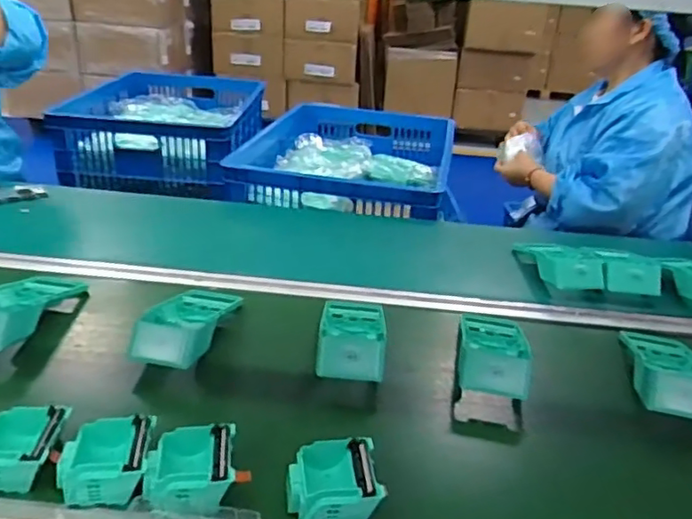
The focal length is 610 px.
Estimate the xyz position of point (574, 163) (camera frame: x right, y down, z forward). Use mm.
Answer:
(568, -240, 1508)

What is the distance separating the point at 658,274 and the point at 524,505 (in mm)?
445

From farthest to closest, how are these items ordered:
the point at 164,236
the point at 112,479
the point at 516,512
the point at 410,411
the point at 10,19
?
the point at 164,236
the point at 10,19
the point at 410,411
the point at 516,512
the point at 112,479

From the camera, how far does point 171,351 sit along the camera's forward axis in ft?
2.34

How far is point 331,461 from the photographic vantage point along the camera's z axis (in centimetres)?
58.8

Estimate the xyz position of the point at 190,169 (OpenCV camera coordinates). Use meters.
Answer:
(-0.442, -0.256, 1.724)

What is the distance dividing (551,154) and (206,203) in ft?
3.13

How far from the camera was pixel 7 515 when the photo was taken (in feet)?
1.74

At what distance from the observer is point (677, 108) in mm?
1390

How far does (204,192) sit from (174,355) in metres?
1.07

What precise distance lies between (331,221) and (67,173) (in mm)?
828

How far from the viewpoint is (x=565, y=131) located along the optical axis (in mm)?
1643

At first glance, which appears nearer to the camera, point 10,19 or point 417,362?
point 417,362

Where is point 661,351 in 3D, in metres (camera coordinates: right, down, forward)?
(0.439, 0.128, 0.845)

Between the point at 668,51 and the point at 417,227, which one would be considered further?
the point at 668,51

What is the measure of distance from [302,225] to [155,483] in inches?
38.26

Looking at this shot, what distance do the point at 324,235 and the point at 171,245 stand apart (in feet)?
1.61

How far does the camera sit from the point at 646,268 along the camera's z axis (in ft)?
3.45

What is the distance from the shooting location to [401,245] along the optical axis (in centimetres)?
133.7

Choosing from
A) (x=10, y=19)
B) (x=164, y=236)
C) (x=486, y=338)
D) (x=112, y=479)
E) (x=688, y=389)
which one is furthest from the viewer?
(x=164, y=236)

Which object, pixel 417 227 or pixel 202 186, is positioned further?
pixel 202 186

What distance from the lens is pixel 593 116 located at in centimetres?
153.6

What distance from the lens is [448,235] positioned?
126.4 centimetres
